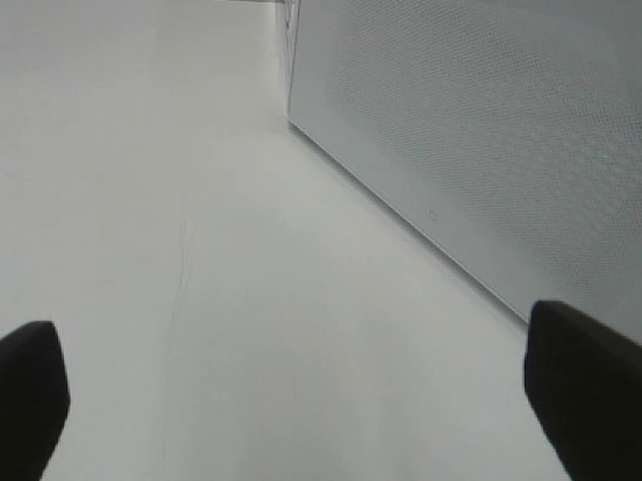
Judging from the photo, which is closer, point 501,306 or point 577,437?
point 577,437

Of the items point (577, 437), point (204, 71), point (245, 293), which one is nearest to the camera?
point (577, 437)

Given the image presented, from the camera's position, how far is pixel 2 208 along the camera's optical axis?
17.25 inches

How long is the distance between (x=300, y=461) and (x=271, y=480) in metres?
0.02

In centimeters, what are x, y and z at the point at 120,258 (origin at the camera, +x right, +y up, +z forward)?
(-14.8, -1.3, 42.0)

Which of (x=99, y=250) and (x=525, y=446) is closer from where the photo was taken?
(x=525, y=446)

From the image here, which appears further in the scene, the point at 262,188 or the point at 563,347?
the point at 262,188

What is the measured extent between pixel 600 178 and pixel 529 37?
0.282ft

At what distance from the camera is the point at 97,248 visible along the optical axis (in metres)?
0.42

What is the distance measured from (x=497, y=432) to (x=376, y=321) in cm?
10.2

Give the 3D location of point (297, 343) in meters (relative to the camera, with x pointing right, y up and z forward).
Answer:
(-0.016, -0.070, 0.393)

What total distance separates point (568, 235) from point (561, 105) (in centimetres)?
8.1

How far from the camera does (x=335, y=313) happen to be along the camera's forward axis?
1.349 ft

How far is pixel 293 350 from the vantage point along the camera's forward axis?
389 millimetres

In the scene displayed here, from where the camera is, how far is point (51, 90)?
1.742ft

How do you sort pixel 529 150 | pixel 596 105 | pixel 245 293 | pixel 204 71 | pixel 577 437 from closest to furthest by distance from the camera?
1. pixel 577 437
2. pixel 596 105
3. pixel 529 150
4. pixel 245 293
5. pixel 204 71

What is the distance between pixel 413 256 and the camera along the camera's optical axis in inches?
17.72

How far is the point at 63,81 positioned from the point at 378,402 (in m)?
0.42

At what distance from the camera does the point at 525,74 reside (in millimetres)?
328

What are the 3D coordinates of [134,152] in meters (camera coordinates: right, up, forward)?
(-0.162, 0.076, 0.490)

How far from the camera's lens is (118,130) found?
50.6 cm

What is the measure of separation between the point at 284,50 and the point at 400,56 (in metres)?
0.24

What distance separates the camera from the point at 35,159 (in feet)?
1.55
